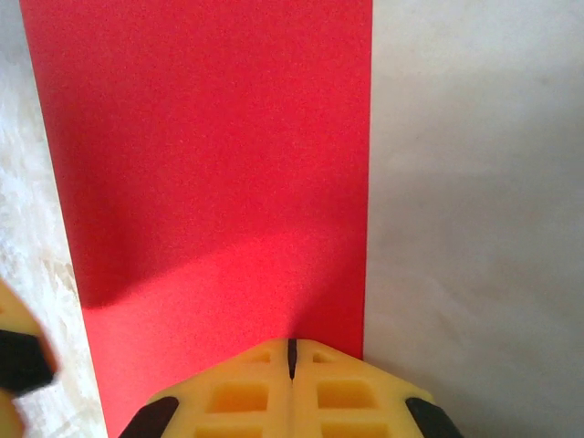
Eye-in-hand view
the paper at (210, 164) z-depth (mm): 100
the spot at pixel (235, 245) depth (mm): 100
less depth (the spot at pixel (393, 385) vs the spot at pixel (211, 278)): spot at pixel (393, 385)
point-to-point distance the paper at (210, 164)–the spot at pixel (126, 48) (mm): 54
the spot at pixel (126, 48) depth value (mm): 116
